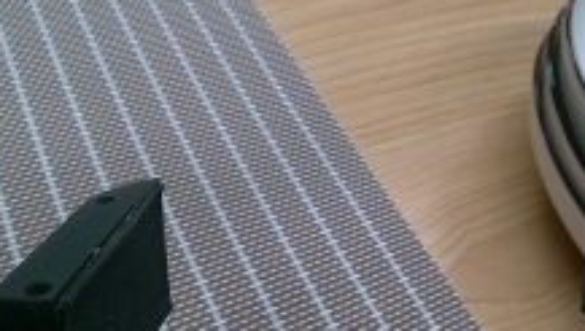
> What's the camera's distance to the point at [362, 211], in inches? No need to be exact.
about 7 in
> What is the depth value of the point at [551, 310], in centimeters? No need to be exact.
about 16 cm
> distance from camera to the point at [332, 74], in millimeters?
about 211 mm
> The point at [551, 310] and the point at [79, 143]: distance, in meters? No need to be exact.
about 0.14 m
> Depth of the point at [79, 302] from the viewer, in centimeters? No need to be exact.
about 7 cm
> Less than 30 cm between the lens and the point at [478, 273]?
yep
